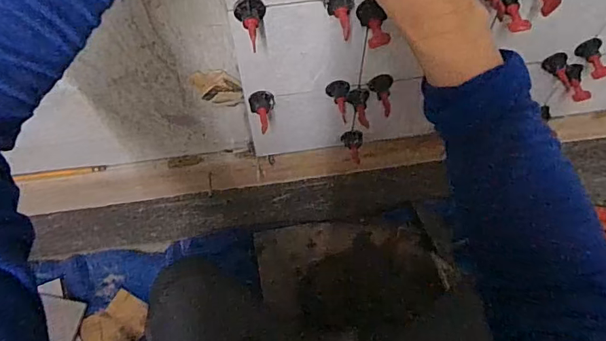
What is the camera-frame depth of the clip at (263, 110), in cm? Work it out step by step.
Opposite edges: (272, 94), (261, 133)
Actual size across the view: about 5.1 cm
Size in the image = sqrt((272 - 261)^2 + (133 - 94)^2) = 41 px
Focal length: about 470 px
Depth = focal length * actual size / size in the image = 470 * 5.1 / 41 = 58.5 cm
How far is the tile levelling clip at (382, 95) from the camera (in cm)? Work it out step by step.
Opposite edges: (369, 80), (389, 115)
Actual size across the view: about 5.2 cm
Size in the image = sqrt((389 - 369)^2 + (115 - 80)^2) = 40 px
Depth = focal length * actual size / size in the image = 470 * 5.2 / 40 = 61.1 cm
